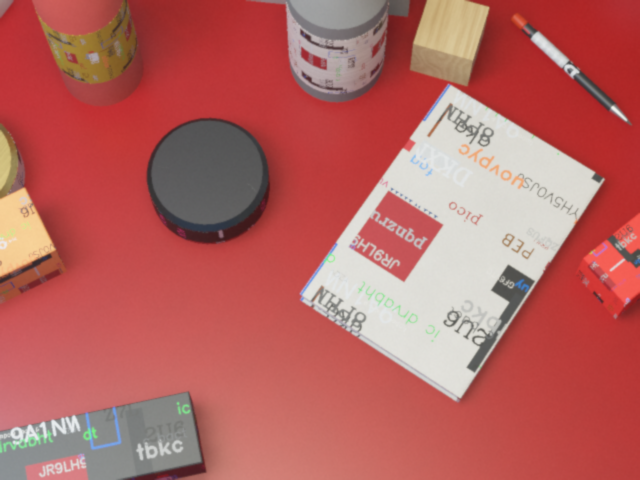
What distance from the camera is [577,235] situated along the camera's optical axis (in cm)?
106.4

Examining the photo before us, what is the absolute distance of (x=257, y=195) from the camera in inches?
40.85

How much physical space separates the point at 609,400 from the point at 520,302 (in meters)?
0.090

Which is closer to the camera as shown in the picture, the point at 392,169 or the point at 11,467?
the point at 11,467

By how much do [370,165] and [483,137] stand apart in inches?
3.27

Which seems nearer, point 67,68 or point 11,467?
point 11,467

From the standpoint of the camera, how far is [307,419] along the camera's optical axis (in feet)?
3.353

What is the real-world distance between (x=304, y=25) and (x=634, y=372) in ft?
1.070

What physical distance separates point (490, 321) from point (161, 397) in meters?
0.229

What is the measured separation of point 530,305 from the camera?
1.047 meters

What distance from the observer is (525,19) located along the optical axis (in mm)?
1111

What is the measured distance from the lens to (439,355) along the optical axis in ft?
3.349

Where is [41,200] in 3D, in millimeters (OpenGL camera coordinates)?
(-199, 28, -1073)

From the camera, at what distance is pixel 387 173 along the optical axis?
1063 millimetres

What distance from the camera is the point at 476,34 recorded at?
106.6 cm

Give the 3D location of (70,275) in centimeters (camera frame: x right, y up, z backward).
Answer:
(-17.5, -2.5, -105.5)

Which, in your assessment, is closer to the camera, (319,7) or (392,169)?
(319,7)

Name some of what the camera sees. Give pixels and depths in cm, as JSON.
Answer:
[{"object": "cube", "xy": [449, 39], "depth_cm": 106.5}, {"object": "book", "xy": [452, 242], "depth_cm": 104.7}]
